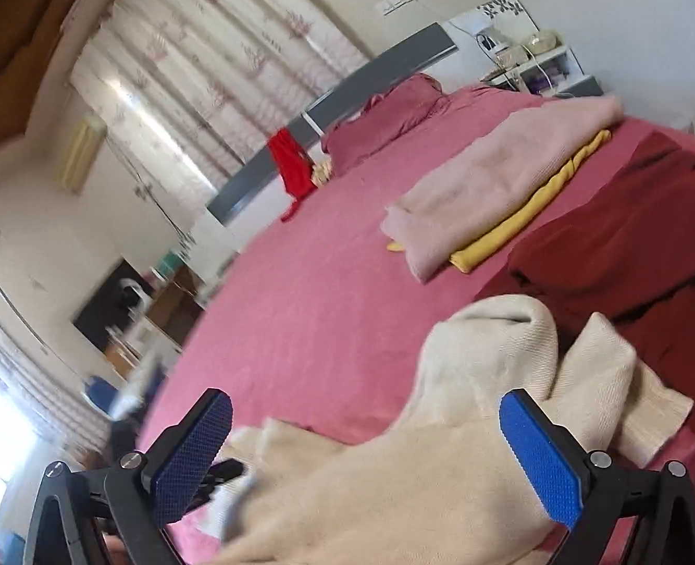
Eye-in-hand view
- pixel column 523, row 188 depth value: 40.3cm
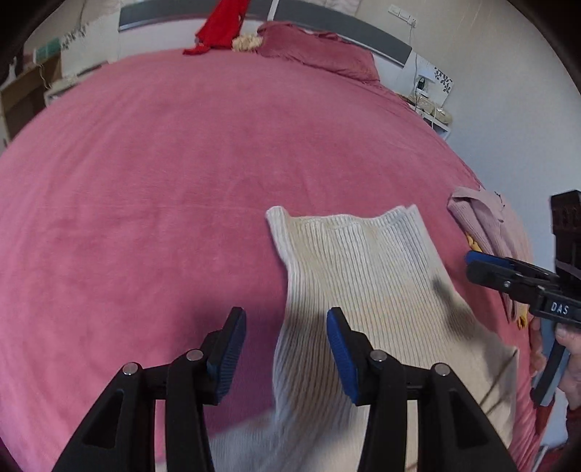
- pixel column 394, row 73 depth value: 110.3cm
